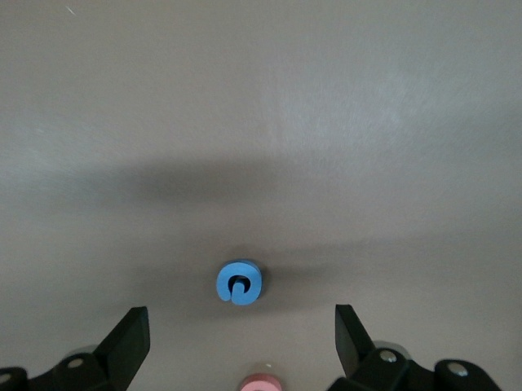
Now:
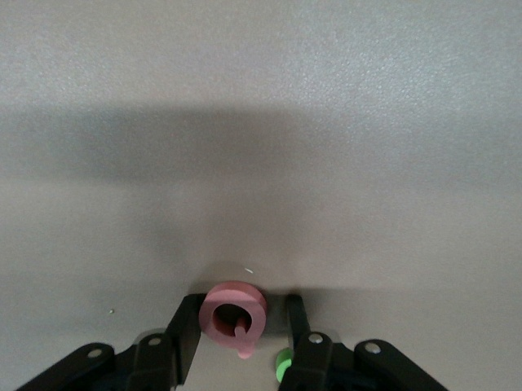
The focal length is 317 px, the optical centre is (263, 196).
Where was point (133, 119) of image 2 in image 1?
[188, 287]
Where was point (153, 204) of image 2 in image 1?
[205, 333]
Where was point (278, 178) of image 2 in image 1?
[277, 309]
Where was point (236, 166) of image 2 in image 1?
[251, 305]
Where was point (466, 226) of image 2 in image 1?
[396, 320]
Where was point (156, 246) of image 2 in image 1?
[209, 358]
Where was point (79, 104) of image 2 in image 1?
[156, 283]
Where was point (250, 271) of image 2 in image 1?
[270, 365]
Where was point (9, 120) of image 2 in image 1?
[117, 297]
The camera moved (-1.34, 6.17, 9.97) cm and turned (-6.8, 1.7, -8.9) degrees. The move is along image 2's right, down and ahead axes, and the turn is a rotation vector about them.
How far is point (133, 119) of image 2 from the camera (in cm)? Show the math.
Same point in image 1: (188, 287)
Lens distortion: small
With the camera's turn undone = (188, 287) rotated by (6.8, -1.7, 8.9) degrees = (170, 235)
Disparity in y = 235 - 119 = 116 px
Pixels from centre = 235 - 196 = 39 px
Depth = (focal length × move down - pixels from centre × move ahead) / disparity = (317 × 6.17 - 39 × 9.97) / 116 = (1955.89 - 388.83) / 116 = 1567.06 / 116 = 13.5 cm
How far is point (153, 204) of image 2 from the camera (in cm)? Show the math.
Same point in image 1: (205, 333)
Lens distortion: small
With the camera's turn undone = (205, 333) rotated by (6.8, -1.7, 8.9) degrees = (181, 280)
Disparity in y = 280 - 204 = 76 px
Pixels from centre = 280 - 196 = 84 px
Depth = (focal length × move down - pixels from centre × move ahead) / disparity = (317 × 6.17 - 84 × 9.97) / 76 = (1955.89 - 837.48) / 76 = 1118.41 / 76 = 14.7 cm
